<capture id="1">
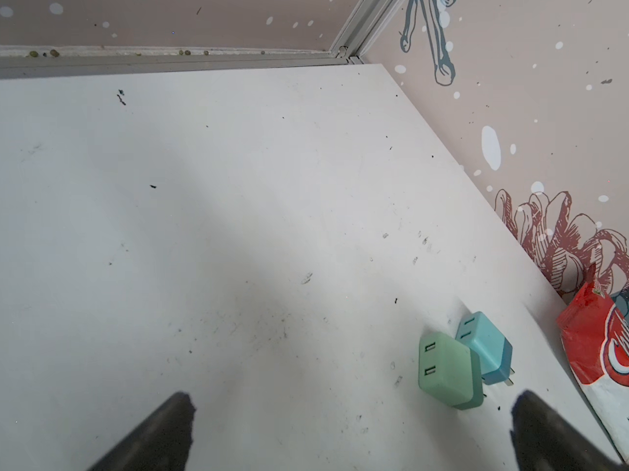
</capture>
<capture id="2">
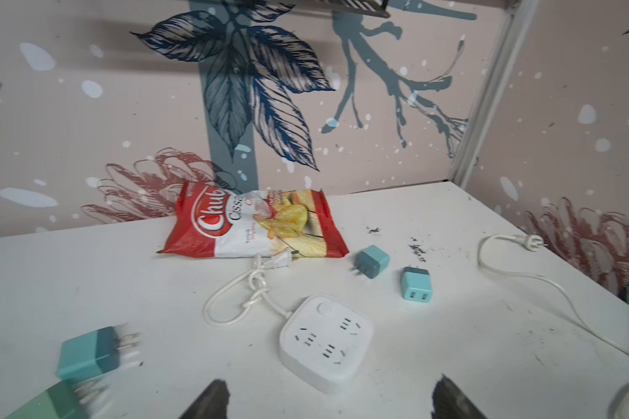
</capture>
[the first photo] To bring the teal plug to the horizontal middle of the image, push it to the left.
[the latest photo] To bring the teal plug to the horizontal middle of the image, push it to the left.
